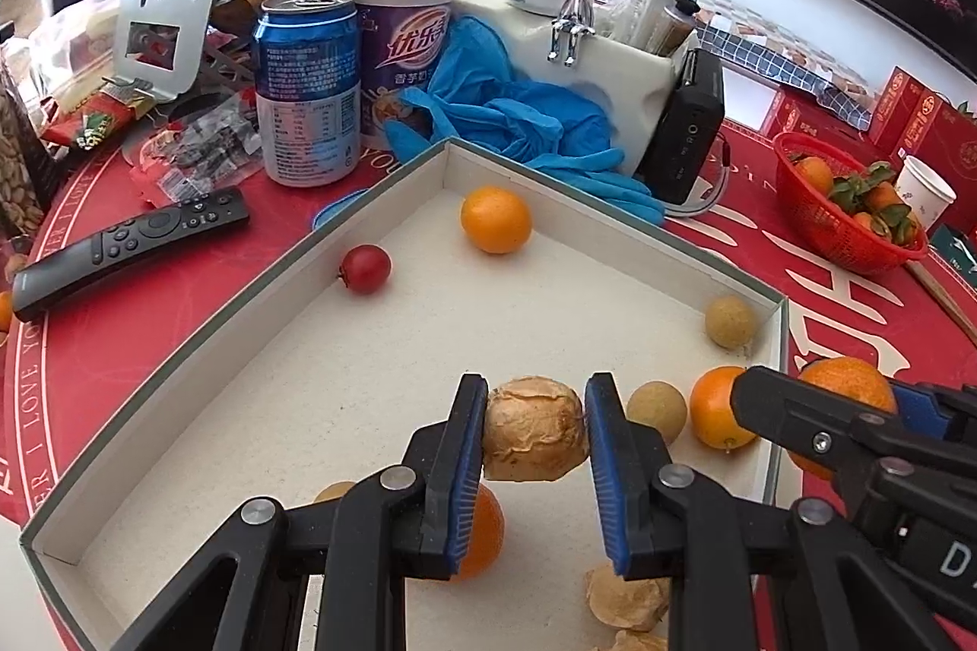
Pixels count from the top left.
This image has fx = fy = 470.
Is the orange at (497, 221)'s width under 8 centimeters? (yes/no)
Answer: yes
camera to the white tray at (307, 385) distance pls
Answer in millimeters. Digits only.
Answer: 167
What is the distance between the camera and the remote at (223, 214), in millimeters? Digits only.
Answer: 211
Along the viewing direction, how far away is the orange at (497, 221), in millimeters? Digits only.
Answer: 225
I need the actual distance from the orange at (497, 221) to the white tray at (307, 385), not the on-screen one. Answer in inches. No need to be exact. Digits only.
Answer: 5
